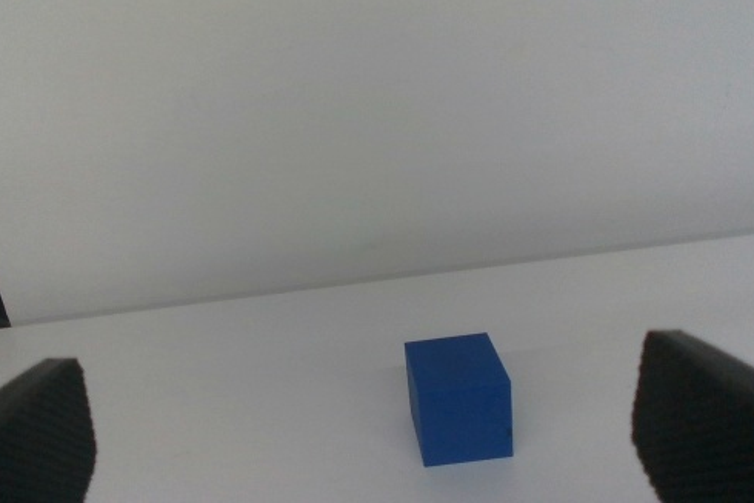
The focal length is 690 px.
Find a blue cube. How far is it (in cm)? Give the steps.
Location: (459, 377)
Edge pixels: (453, 336), (468, 460)
Size in pixels = √((468 − 453)² + (460 − 336)²) = 125 px
Actual size ≈ 6.9 cm
Depth = focal length × actual size / size in pixels = 690 × 6.9 / 125 = 38.1 cm
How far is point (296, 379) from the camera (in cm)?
48.2
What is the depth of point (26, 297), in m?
0.633
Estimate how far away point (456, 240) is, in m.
0.639
